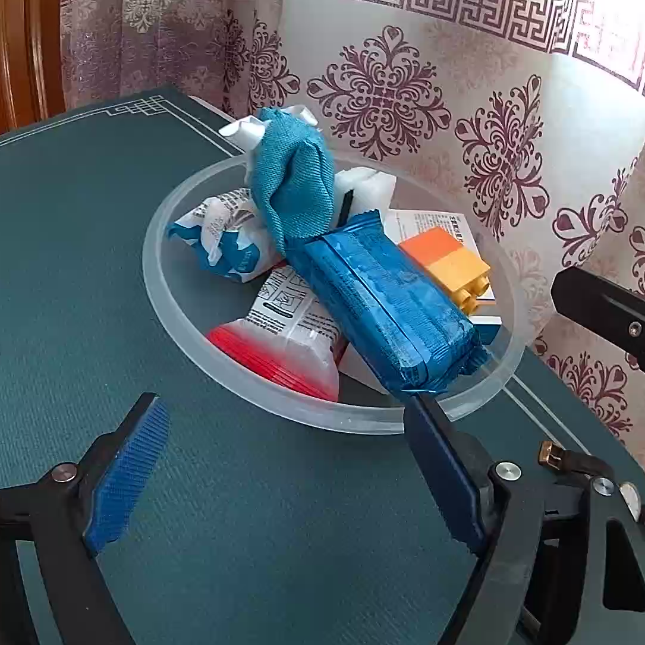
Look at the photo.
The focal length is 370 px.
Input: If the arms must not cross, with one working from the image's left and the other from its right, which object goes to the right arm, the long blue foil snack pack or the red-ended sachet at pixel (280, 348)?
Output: the long blue foil snack pack
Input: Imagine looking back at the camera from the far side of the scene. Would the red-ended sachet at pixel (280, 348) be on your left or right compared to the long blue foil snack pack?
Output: right
